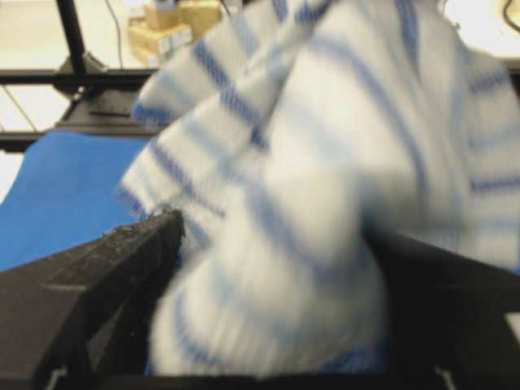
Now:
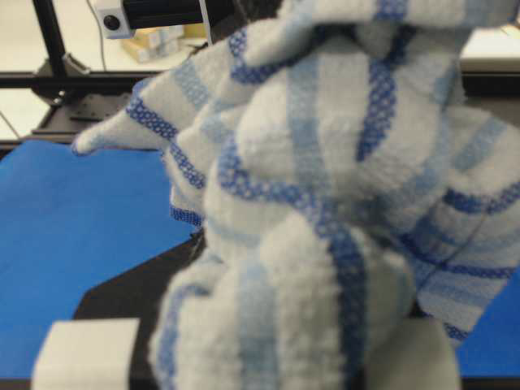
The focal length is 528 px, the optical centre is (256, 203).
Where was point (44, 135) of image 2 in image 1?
[66, 126]
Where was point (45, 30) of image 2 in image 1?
[67, 29]
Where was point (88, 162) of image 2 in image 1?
[109, 150]
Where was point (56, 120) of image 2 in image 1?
[77, 114]
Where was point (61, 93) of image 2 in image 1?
[80, 89]
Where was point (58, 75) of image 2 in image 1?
[77, 72]
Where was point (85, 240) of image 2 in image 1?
[108, 219]
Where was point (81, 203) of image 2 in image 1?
[103, 186]
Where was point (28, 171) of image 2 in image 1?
[53, 157]
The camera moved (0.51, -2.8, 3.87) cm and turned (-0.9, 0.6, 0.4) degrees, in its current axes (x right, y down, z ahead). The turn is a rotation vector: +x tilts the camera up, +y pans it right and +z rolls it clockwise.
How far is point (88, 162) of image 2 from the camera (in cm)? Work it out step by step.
Match in image 1: (109, 150)
Lens distortion: small
Without the rotation = (109, 150) rotated by (0.9, -0.6, -0.4) degrees = (102, 142)
Disparity in y = 142 - 162 = -20 px
Pixels from centre = 142 - 203 = -61 px
Depth = (focal length * move down - pixels from centre * move ahead) / disparity = (528 * (-2.8) - (-61) * 3.87) / (-20) = (-1478.4 - (-236.07)) / (-20) = -1242.33 / (-20) = 62.1 cm
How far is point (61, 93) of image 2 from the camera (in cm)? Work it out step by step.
Match in image 1: (80, 89)
Lens distortion: small
Without the rotation = (80, 89) rotated by (0.9, -0.6, -0.4) degrees = (72, 81)
Disparity in y = 81 - 93 = -12 px
Pixels from centre = 81 - 203 = -122 px
Depth = (focal length * move down - pixels from centre * move ahead) / disparity = (528 * (-2.8) - (-122) * 3.87) / (-12) = (-1478.4 - (-472.14)) / (-12) = -1006.26 / (-12) = 83.9 cm
